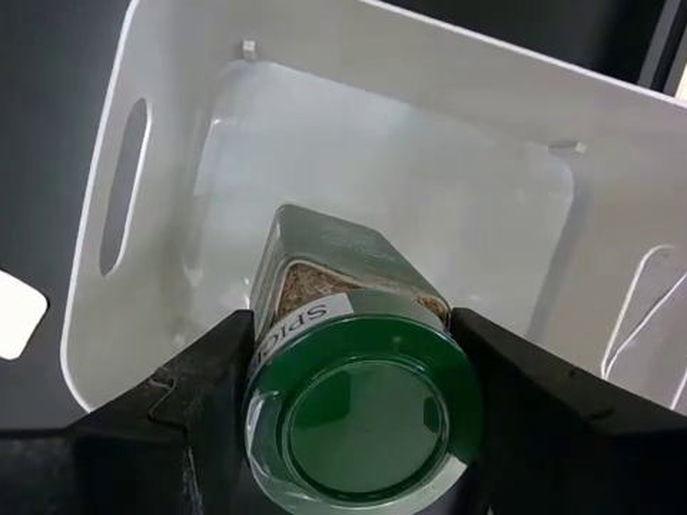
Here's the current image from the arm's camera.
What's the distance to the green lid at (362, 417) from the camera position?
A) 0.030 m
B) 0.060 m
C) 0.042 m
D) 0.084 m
D

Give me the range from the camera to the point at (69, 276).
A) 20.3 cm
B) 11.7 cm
A

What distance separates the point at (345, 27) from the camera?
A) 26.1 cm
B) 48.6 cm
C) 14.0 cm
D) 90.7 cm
C

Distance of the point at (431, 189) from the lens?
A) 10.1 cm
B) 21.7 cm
B

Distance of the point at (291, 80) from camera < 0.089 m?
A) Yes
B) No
B

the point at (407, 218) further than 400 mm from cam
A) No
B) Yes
A

